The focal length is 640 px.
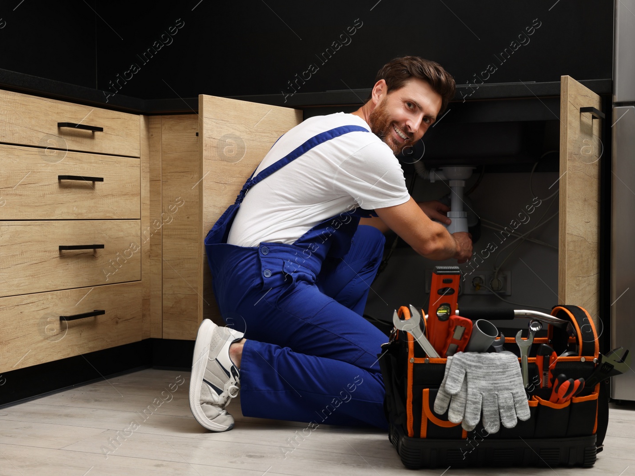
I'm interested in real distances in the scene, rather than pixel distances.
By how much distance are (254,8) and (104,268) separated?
3.78ft

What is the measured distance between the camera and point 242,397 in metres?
1.33

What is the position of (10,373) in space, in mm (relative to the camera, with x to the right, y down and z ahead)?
(-741, 328, 1553)

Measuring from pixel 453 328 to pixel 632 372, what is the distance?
708mm

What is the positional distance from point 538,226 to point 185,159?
3.71ft

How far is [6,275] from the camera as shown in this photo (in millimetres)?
1502

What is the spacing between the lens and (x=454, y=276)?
1.08 meters

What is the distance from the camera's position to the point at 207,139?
152 centimetres

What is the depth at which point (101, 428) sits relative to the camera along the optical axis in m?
1.36

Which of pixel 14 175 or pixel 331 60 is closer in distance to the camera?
pixel 14 175

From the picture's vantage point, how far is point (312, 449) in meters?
1.23

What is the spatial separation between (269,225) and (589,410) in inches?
29.5

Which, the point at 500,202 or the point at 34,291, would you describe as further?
the point at 500,202

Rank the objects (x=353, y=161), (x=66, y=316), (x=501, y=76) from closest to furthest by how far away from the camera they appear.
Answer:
1. (x=353, y=161)
2. (x=66, y=316)
3. (x=501, y=76)

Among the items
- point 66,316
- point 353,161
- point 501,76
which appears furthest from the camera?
point 501,76

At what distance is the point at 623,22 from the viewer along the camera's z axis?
1514 millimetres

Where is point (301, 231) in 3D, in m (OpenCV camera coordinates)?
(-0.04, -0.01, 1.47)

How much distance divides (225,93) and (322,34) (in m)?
0.42

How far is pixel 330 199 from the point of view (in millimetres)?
1485

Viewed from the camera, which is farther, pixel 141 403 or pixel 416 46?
pixel 416 46

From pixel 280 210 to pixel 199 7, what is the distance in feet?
4.29

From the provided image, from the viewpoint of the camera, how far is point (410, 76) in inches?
63.2

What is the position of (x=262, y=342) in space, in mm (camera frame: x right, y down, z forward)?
(-120, 227, 1389)
